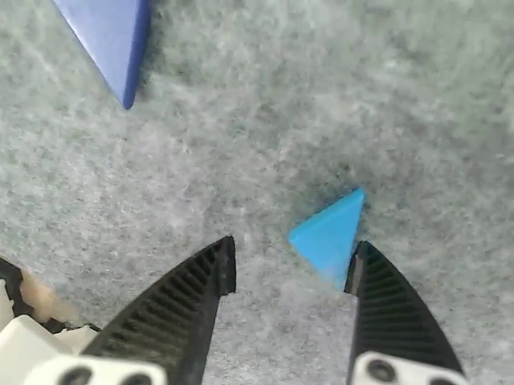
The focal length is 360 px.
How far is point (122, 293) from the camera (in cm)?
17.8
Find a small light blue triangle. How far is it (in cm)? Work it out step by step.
Position in the image: (330, 232)
Edges: (297, 226), (354, 239)
Apparent span = √((354 − 297)² + (239 − 226)²) = 58 px
True span ≈ 2.2 cm
Distance = focal length × true span / apparent span = 360 × 2.2 / 58 = 13.7 cm
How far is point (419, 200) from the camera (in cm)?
14.0
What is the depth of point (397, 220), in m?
0.145
